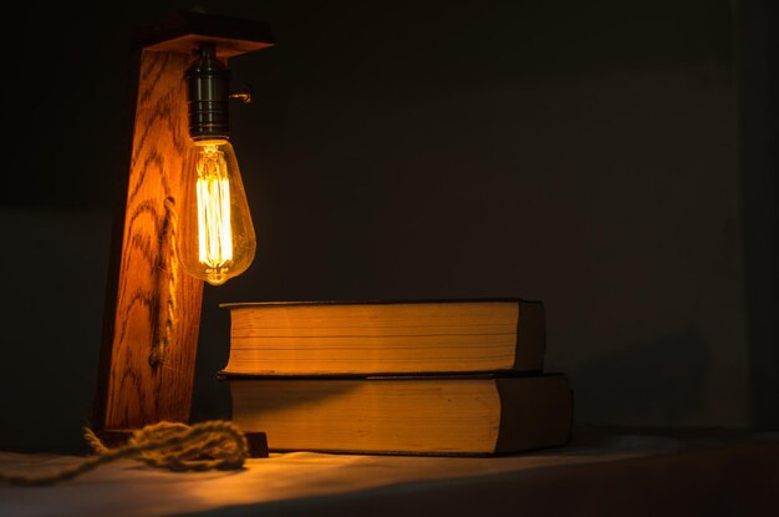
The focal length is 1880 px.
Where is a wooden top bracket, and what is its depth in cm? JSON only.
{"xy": [200, 33], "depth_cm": 153.5}
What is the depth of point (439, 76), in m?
2.016
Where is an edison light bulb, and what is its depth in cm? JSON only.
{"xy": [214, 214], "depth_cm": 153.1}
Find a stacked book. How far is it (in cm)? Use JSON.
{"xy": [396, 376], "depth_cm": 149.1}
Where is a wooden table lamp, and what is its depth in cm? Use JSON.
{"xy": [169, 218], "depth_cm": 157.2}
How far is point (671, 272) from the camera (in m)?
1.836
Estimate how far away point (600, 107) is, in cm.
189.4
